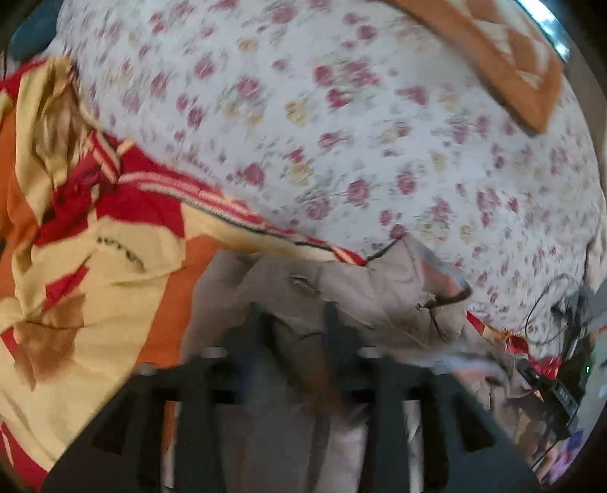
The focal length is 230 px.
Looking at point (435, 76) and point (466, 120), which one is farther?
point (466, 120)

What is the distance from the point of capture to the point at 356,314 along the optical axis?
211mm

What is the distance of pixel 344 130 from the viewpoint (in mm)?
213

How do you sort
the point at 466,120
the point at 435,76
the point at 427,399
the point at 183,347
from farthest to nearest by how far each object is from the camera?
the point at 466,120 > the point at 435,76 > the point at 183,347 > the point at 427,399

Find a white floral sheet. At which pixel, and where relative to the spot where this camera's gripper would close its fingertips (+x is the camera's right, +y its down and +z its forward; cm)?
(341, 132), offset (5.0, -15.2, 8.4)

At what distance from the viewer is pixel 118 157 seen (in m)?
0.21

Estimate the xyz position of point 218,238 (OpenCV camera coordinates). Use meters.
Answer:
(-0.072, -0.009, 0.220)

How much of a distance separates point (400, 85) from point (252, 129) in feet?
0.56

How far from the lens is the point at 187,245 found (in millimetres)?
205

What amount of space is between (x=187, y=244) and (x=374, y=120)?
0.744 ft

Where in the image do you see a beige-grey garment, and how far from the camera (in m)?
(379, 288), 0.235 m

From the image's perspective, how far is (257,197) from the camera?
0.25 meters

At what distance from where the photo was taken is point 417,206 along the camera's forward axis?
9.42 inches

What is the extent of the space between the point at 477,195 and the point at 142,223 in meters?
0.41

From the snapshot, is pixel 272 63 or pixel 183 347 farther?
pixel 272 63

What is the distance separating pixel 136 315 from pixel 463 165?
384 mm

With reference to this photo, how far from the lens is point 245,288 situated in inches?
6.28

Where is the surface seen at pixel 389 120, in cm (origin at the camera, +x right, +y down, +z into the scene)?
(10.4, -13.7, 20.9)

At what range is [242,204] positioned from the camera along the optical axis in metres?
0.26
